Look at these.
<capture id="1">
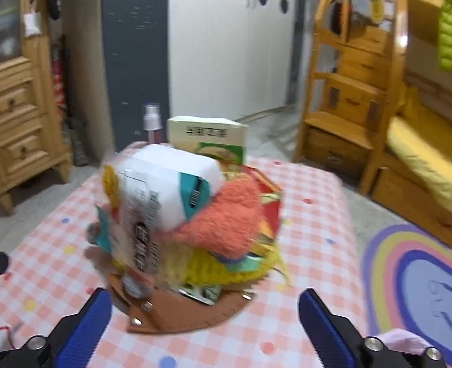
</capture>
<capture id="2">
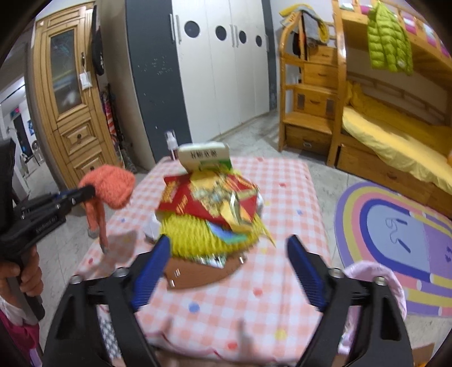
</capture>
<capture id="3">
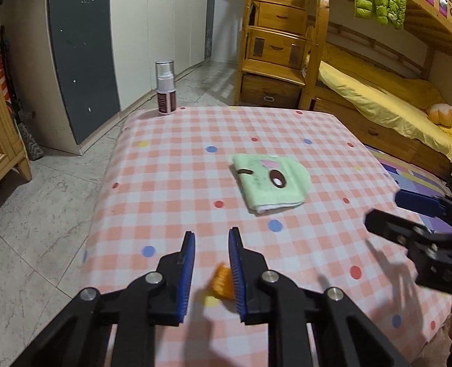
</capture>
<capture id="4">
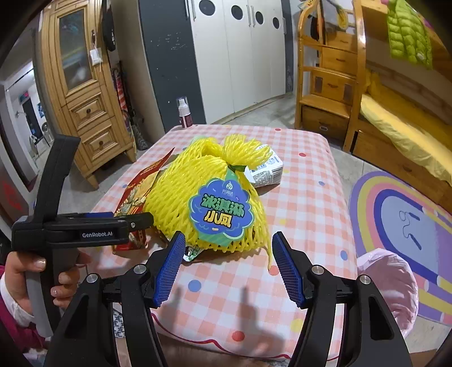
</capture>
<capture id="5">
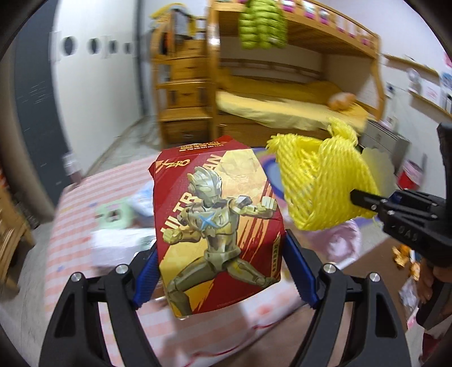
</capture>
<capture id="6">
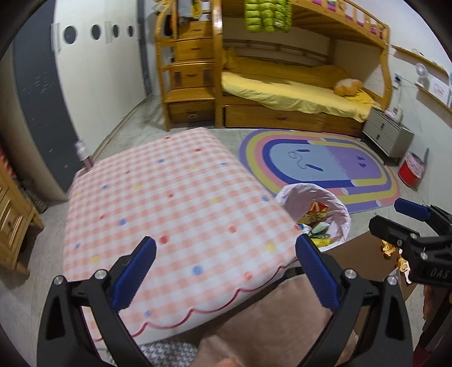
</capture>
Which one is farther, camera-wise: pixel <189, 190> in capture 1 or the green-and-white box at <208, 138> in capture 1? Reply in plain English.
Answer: Given pixel <189, 190> in capture 1 and the green-and-white box at <208, 138> in capture 1, the farther one from the lens is the green-and-white box at <208, 138> in capture 1.
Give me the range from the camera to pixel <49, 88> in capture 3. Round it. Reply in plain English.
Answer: The distance from the camera to pixel <49, 88> in capture 3 is 25 inches.
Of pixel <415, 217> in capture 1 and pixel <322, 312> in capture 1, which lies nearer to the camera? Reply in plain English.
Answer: Of pixel <415, 217> in capture 1 and pixel <322, 312> in capture 1, nearest the camera position is pixel <322, 312> in capture 1.
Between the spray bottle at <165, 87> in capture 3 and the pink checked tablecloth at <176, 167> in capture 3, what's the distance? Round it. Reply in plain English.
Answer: The vector from the spray bottle at <165, 87> in capture 3 to the pink checked tablecloth at <176, 167> in capture 3 has a length of 6 inches.
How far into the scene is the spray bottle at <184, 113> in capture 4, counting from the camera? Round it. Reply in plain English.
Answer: From the lens, the spray bottle at <184, 113> in capture 4 is about 18 inches away.
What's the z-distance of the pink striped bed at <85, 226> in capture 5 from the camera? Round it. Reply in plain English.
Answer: The pink striped bed at <85, 226> in capture 5 sits 10 inches from the camera.
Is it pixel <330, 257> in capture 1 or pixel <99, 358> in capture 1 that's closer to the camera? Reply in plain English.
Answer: The nearer to the camera, of pixel <330, 257> in capture 1 and pixel <99, 358> in capture 1, is pixel <99, 358> in capture 1.
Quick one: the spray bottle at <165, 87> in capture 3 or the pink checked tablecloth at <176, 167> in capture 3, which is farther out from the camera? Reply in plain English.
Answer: Of the pink checked tablecloth at <176, 167> in capture 3 and the spray bottle at <165, 87> in capture 3, the camera is farther from the spray bottle.
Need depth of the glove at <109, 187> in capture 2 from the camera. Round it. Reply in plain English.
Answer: Looking through the camera, the glove at <109, 187> in capture 2 is about 7 inches away.
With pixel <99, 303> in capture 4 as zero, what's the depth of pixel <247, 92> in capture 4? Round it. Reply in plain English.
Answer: The difference in camera distance, pixel <247, 92> in capture 4 minus pixel <99, 303> in capture 4, is 59 inches.
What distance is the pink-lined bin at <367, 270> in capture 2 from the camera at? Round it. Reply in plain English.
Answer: Relative to the camera, the pink-lined bin at <367, 270> in capture 2 sits at a depth of 13 inches.
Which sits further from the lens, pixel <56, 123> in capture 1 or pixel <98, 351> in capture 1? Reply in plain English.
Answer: Between pixel <98, 351> in capture 1 and pixel <56, 123> in capture 1, the one lying at greater depth is pixel <56, 123> in capture 1.
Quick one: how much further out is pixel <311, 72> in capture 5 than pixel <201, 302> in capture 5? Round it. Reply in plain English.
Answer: Subtracting the depth of pixel <201, 302> in capture 5 from that of pixel <311, 72> in capture 5 gives 80 inches.
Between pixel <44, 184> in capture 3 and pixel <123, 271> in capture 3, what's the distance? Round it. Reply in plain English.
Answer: The distance from pixel <44, 184> in capture 3 to pixel <123, 271> in capture 3 is 37 inches.
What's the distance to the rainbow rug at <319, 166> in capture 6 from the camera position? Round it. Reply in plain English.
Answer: Looking through the camera, the rainbow rug at <319, 166> in capture 6 is about 42 inches away.
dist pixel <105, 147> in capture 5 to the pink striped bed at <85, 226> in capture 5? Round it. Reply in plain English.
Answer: A straight line from pixel <105, 147> in capture 5 to the pink striped bed at <85, 226> in capture 5 would be 58 inches long.
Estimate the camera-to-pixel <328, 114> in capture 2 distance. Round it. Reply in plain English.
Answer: Looking through the camera, pixel <328, 114> in capture 2 is about 49 inches away.
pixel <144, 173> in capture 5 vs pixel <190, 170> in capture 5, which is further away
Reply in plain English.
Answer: Of the pair pixel <144, 173> in capture 5 and pixel <190, 170> in capture 5, the one farther out is pixel <144, 173> in capture 5.
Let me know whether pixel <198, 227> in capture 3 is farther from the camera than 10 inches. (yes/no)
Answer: no
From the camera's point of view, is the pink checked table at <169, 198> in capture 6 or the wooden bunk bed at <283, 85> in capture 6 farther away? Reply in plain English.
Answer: Of the wooden bunk bed at <283, 85> in capture 6 and the pink checked table at <169, 198> in capture 6, the more distant from the viewpoint is the wooden bunk bed.
